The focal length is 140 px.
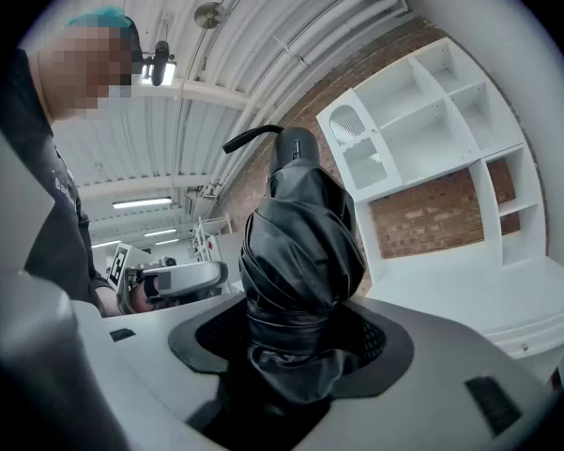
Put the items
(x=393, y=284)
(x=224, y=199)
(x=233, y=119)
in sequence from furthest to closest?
(x=224, y=199)
(x=233, y=119)
(x=393, y=284)

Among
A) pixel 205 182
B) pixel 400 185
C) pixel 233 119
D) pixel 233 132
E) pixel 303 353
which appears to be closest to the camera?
pixel 303 353

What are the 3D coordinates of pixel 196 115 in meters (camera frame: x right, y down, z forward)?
(-1.081, -1.365, 1.362)

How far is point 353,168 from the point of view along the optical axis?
2.323ft

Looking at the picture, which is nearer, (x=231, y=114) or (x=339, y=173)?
(x=339, y=173)

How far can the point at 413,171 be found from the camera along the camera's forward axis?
0.612m

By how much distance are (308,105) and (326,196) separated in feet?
5.410

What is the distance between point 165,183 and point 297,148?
3.048 metres

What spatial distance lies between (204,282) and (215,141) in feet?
8.060

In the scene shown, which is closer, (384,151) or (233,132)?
(384,151)

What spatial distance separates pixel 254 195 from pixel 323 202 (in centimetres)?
212.2

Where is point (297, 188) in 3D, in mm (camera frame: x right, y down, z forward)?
(10, -23, 86)

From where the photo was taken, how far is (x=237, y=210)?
8.576 ft

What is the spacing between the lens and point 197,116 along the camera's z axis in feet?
4.537

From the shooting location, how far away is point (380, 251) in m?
0.916

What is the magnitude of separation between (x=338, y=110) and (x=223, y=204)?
2990mm

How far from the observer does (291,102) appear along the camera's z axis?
4.094 ft

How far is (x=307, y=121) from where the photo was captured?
122.3 centimetres

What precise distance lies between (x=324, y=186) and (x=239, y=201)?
8.466 ft

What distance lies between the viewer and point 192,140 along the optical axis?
5.650 ft

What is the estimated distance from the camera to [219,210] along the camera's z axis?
11.331ft

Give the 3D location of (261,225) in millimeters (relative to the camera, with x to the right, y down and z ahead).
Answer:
(-12, 0, 85)

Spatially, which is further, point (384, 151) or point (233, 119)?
point (233, 119)
